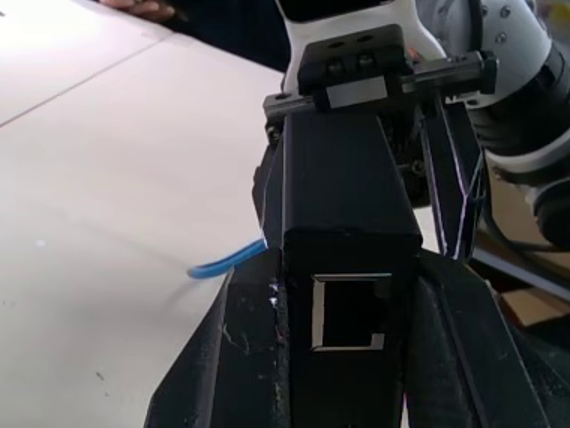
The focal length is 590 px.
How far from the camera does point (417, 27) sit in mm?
188

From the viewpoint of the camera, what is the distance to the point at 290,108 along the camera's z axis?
18.5cm

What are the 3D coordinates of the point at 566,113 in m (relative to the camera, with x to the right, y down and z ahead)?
(0.139, -0.050, 0.294)

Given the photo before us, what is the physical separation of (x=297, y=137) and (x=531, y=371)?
0.071 meters

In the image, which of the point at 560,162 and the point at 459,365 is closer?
the point at 459,365

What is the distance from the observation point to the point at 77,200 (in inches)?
16.21

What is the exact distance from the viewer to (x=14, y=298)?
31.7 centimetres

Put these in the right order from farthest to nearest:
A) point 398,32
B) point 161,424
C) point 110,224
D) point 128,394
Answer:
point 110,224
point 128,394
point 398,32
point 161,424

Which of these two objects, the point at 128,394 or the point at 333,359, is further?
the point at 128,394

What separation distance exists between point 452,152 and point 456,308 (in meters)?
0.098

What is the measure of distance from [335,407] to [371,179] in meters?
0.038

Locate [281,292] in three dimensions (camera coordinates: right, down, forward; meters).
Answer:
(0.000, 0.011, 0.082)

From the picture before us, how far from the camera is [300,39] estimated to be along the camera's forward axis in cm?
19.1

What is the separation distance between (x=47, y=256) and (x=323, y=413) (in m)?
0.296

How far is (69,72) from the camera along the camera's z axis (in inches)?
23.23

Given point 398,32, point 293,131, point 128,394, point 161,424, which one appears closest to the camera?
point 161,424

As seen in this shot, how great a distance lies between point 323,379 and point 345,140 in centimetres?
4.9

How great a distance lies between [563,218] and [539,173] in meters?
0.028

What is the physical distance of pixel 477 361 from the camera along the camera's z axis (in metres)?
0.066

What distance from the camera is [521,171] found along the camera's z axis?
31.4 centimetres

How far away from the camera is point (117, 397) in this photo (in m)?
0.283

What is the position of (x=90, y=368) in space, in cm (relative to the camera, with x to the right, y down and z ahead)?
(-9.5, 7.6, 29.2)

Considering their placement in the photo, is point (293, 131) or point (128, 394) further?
point (128, 394)
